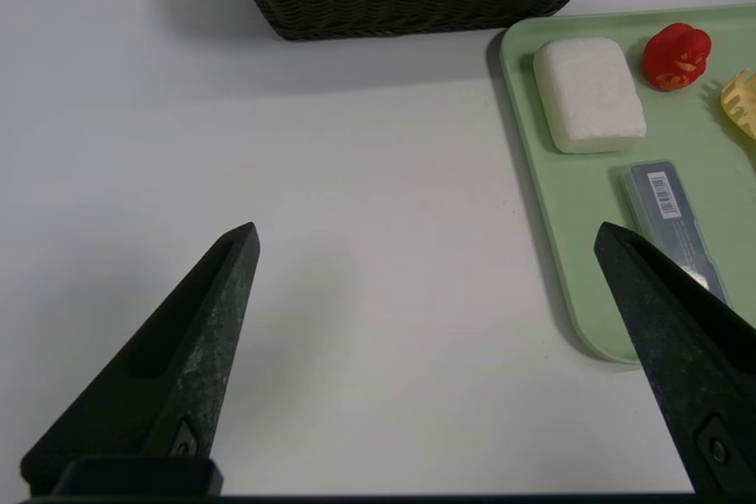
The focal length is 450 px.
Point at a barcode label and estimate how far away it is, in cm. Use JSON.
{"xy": [660, 184], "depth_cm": 30.9}
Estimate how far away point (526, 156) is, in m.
0.322
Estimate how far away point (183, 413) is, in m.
0.076
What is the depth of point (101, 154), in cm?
31.4
